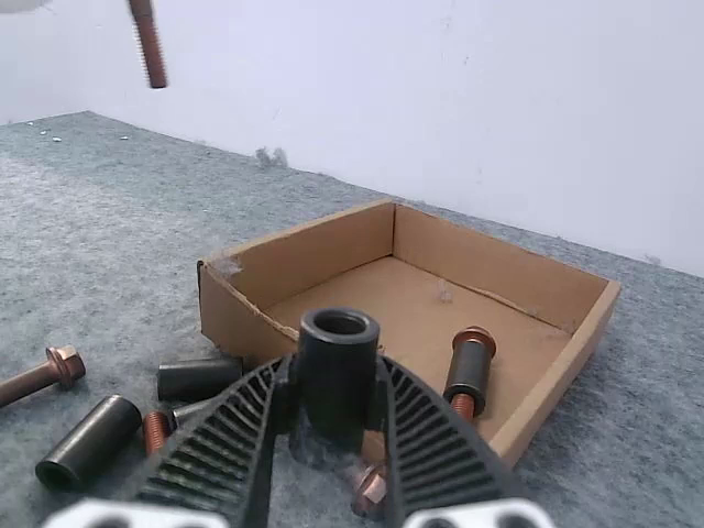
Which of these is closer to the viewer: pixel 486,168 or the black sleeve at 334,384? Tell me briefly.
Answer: The black sleeve at 334,384 is closer.
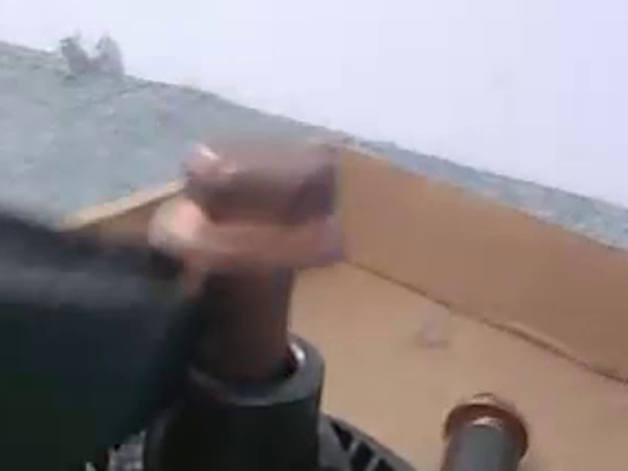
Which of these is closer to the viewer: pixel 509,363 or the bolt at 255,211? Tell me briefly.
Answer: The bolt at 255,211 is closer.
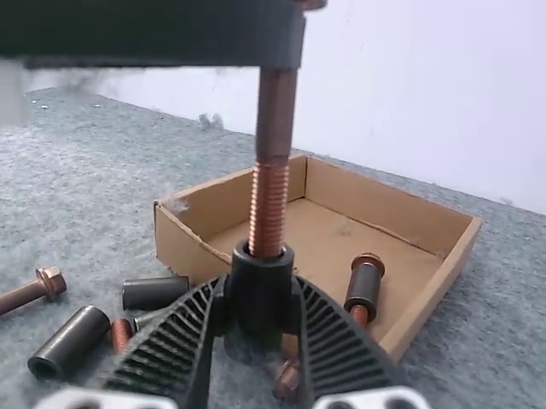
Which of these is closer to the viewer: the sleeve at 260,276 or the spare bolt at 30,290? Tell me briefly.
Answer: The sleeve is closer.
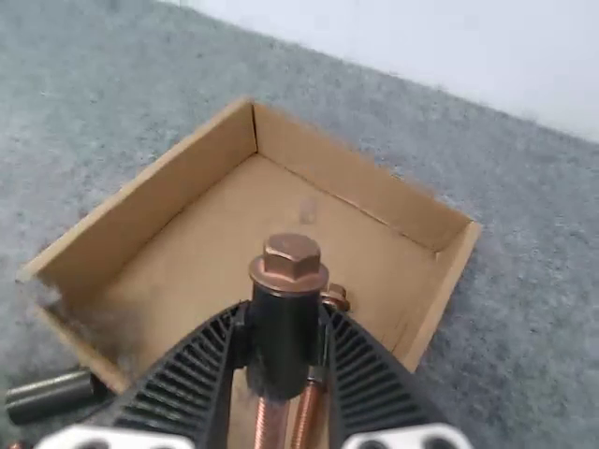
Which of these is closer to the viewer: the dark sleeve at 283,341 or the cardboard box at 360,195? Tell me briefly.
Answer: The dark sleeve is closer.
